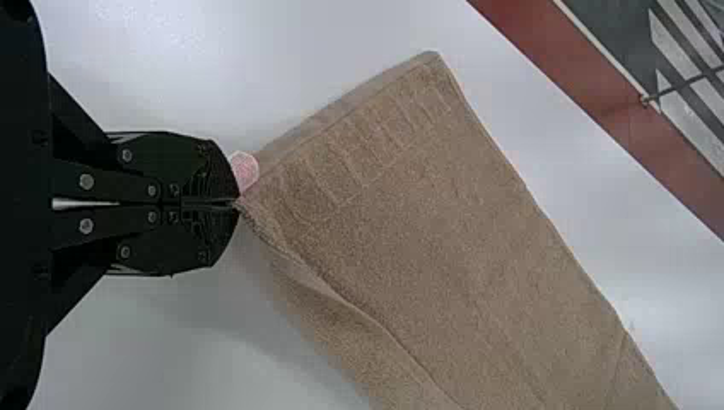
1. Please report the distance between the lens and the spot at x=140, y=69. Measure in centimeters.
24.0
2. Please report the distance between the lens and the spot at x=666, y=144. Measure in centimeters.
303.3
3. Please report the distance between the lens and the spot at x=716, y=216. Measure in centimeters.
316.8
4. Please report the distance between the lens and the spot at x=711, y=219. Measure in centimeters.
307.7
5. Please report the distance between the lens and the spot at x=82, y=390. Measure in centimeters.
18.4
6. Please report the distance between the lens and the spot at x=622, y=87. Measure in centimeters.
287.6
